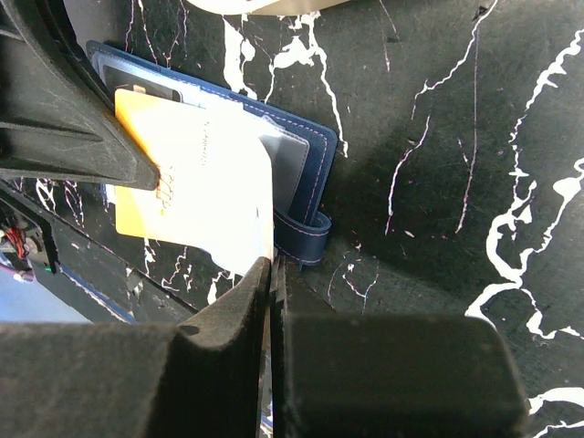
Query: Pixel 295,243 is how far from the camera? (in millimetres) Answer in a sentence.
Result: The distance between the camera and pixel 295,243 comes out to 175 millimetres.
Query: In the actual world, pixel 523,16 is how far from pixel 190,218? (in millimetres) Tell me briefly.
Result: The straight-line distance between pixel 523,16 and pixel 190,218 is 172 millimetres.
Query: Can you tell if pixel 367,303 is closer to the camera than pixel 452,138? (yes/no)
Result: No.
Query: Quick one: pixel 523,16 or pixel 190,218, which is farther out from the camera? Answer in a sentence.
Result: Of pixel 190,218 and pixel 523,16, the more remote from the camera is pixel 190,218.
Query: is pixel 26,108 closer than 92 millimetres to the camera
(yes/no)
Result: No.
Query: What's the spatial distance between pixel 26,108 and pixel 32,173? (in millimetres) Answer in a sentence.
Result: In the real scene, pixel 26,108 and pixel 32,173 are separated by 31 millimetres, point to point.
